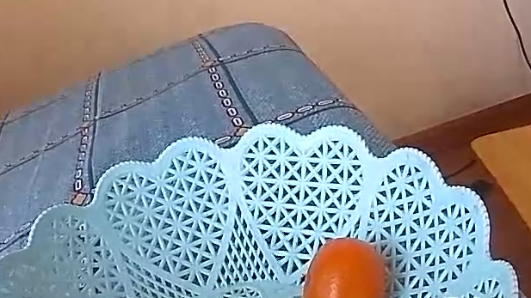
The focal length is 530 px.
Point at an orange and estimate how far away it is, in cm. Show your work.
Pixel: (346, 278)
Endpoints: (305, 279), (386, 295)
Apparent size = √((386 − 305)² + (295 − 279)²) = 83 px
Physical size ≈ 3.4 cm
Depth = focal length × physical size / apparent size = 530 × 3.4 / 83 = 21.7 cm
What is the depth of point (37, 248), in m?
0.230
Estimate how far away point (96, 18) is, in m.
1.094
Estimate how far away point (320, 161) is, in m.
0.262
